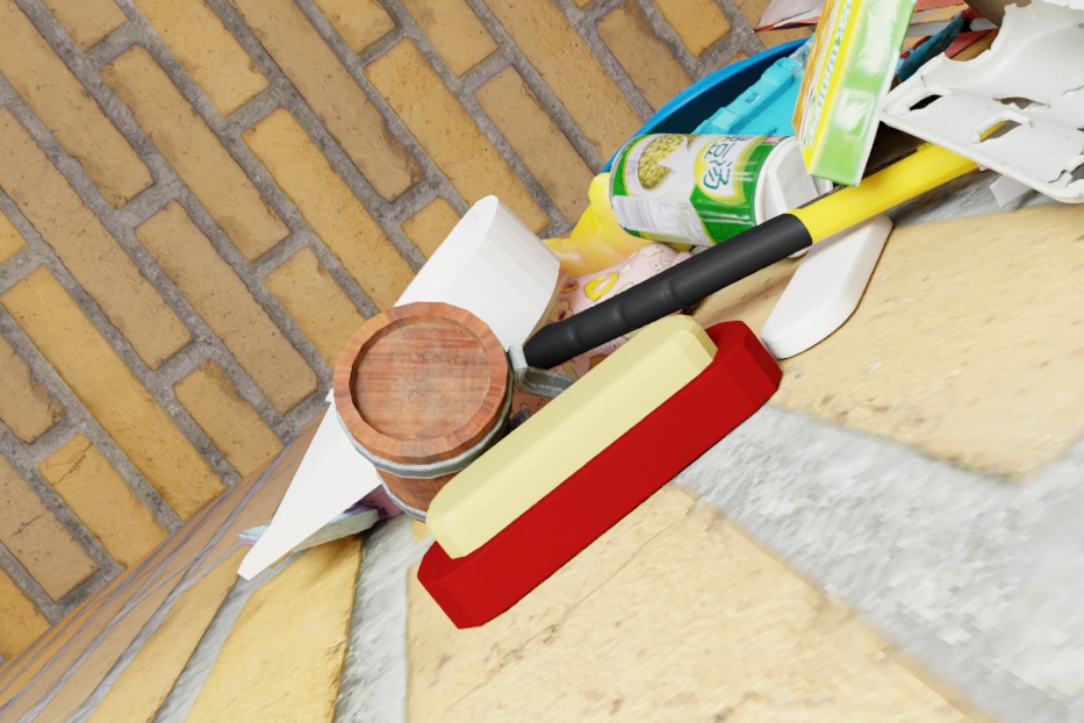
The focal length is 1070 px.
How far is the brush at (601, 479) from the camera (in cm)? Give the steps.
Opposite edges: (436, 603), (762, 345)
Real span across the view ≈ 17.5 cm
Span in the image = √((762 - 436)² + (603 - 345)²) = 416 px
Depth = focal length × real span / span in the image = 1070 × 17.5 / 416 = 45.0 cm
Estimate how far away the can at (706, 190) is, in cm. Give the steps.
Opposite edges: (610, 180), (831, 187)
Real span across the view ≈ 13.0 cm
Span in the image = √((831 - 610)² + (187 - 180)²) = 221 px
Depth = focal length × real span / span in the image = 1070 × 13.0 / 221 = 62.9 cm
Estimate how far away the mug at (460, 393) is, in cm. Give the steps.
Opposite edges: (406, 513), (560, 373)
Real span across the view ≈ 10.3 cm
Span in the image = √((560 - 406)² + (513 - 373)²) = 208 px
Depth = focal length × real span / span in the image = 1070 × 10.3 / 208 = 53.0 cm
